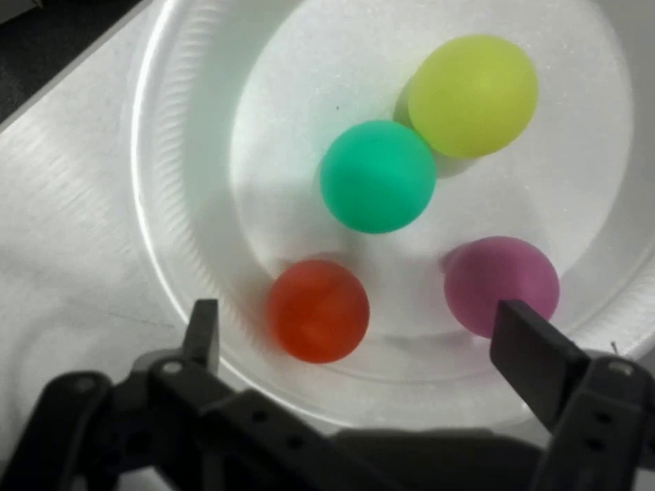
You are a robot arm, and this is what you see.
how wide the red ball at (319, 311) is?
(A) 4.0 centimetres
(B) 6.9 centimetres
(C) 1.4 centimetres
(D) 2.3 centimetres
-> A
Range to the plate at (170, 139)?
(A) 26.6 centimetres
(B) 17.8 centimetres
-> B
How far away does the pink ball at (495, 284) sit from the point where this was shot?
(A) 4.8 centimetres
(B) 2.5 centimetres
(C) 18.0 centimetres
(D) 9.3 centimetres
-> C
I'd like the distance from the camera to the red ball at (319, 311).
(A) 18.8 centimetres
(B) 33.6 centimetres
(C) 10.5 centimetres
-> A
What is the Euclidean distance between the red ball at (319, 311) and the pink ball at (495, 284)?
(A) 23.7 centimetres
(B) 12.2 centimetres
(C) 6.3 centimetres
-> C
